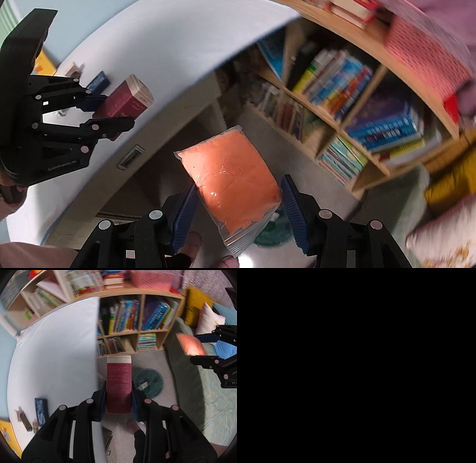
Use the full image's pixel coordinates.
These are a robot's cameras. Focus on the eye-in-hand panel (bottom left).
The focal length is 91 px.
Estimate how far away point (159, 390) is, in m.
0.65
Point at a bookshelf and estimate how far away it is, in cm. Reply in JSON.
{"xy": [133, 332], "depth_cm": 71.3}
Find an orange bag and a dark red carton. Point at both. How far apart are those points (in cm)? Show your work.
Orange bag: pixel (190, 344), depth: about 10.4 cm
Dark red carton: pixel (119, 382), depth: about 9.5 cm
Gap in the image plane: about 11.7 cm
Depth gap = 10.4 - 9.5 = 0.9 cm
Straight-line distance = sqrt(gap in the image plane^2 + depth gap^2) = sqrt(11.7^2 + 0.9^2) = 11.7 cm
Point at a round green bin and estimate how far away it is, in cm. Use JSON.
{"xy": [154, 380], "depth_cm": 76.9}
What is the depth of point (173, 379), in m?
0.90
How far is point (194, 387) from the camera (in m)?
0.54
